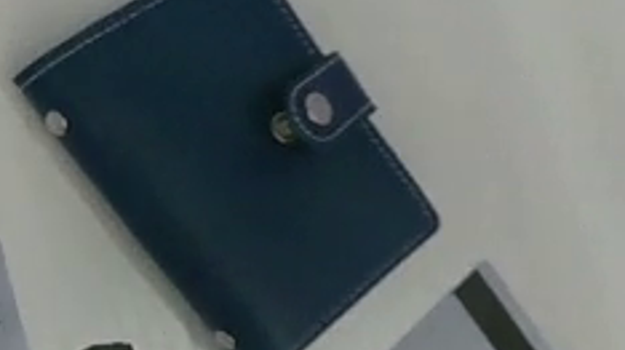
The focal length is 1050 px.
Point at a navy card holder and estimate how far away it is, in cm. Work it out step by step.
Pixel: (201, 110)
Endpoints: (126, 6), (356, 298)
Size in the image = √((356 − 126)² + (298 − 6)²) = 372 px
Real size ≈ 10.3 cm
Depth = focal length × real size / size in the image = 1050 × 10.3 / 372 = 29.1 cm
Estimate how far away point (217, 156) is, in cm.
28.8
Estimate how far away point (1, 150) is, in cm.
27.2
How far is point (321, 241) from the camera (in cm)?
29.9
